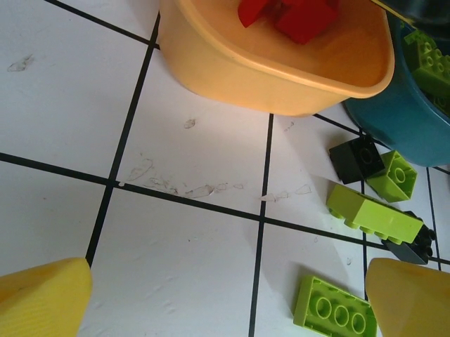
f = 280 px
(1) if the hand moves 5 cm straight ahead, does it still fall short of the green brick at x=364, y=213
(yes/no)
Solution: Yes.
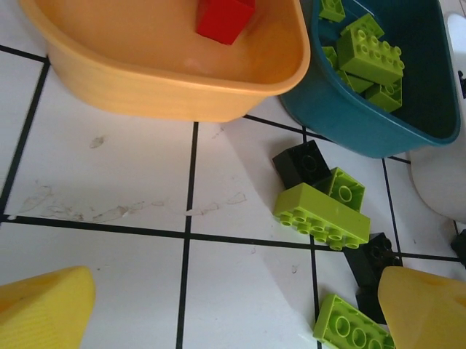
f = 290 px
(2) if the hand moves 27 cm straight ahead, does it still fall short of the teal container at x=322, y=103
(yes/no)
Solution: No.
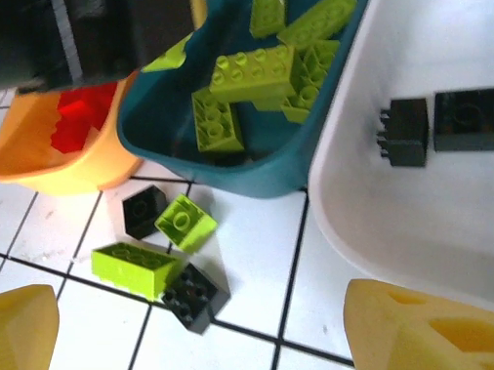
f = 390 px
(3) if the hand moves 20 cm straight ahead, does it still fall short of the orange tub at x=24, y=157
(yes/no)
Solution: Yes.
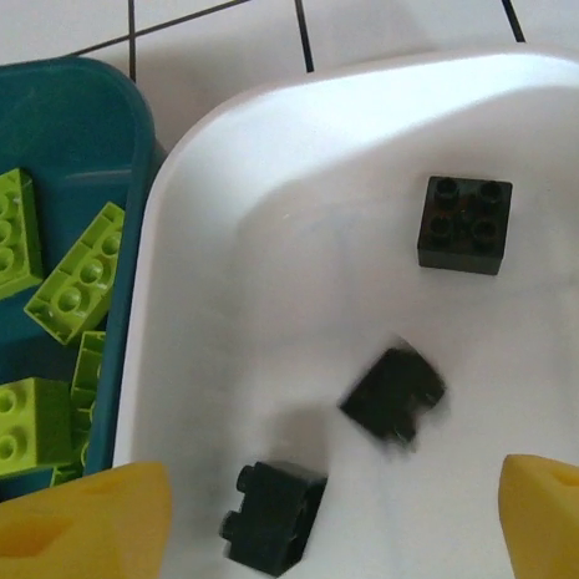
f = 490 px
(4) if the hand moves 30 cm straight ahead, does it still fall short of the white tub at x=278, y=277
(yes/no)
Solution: No.
